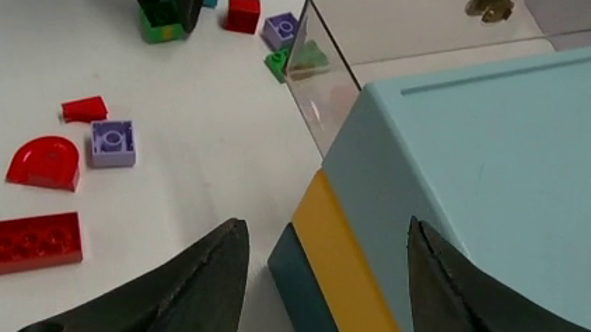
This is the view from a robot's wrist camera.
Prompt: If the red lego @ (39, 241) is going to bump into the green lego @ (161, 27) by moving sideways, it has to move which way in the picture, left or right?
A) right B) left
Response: A) right

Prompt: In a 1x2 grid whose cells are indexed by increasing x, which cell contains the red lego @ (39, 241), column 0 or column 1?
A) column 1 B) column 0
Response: B) column 0

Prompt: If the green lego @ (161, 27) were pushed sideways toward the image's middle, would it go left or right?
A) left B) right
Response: B) right

